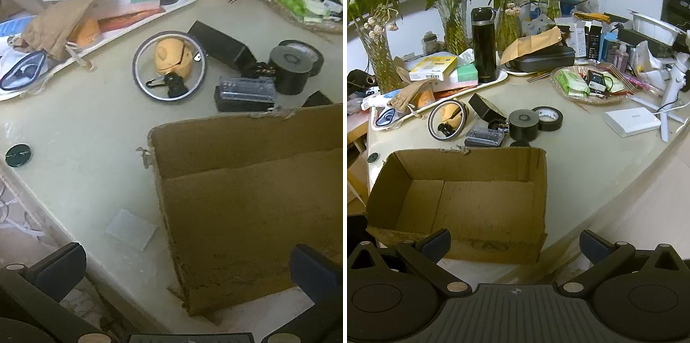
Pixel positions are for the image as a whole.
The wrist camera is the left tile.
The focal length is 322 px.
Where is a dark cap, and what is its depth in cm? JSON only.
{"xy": [17, 156], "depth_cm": 31.2}
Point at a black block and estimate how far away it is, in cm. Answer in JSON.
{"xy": [220, 45], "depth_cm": 37.7}
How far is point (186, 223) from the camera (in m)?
0.280
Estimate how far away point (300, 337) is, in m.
0.061
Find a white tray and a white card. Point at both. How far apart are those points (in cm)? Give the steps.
White tray: at (178, 4), depth ≈ 50.0 cm
White card: at (132, 229), depth ≈ 27.9 cm
Offset in the image plane ≈ 34.2 cm
Depth offset = 50.0 - 27.9 = 22.1 cm
Distance = √(offset in the image plane² + depth offset²) = √(34.2² + 22.1²) = 40.7 cm
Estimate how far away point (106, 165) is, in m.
0.320
